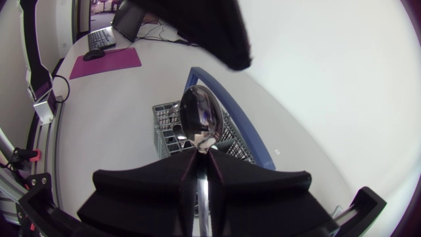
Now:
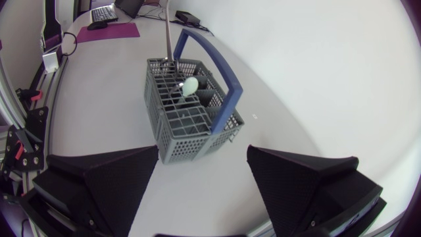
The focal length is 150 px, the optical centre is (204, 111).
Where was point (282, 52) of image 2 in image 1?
[298, 70]
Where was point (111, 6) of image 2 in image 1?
[108, 29]
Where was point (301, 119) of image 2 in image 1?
[321, 140]
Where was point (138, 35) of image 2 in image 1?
[139, 64]
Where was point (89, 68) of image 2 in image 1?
[89, 114]
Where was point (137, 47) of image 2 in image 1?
[140, 77]
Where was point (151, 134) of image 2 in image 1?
hidden
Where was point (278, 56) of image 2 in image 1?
[294, 74]
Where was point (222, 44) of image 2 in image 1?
hidden
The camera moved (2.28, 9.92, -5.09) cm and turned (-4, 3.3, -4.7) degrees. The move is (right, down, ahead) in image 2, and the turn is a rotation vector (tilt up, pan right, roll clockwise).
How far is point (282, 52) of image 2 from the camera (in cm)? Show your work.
In image 1: (298, 70)
Lens distortion: too large to triangulate
Depth ≈ 63.3 cm
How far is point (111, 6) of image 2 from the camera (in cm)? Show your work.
In image 1: (108, 29)
Lens distortion: too large to triangulate
Depth ≈ 84.7 cm
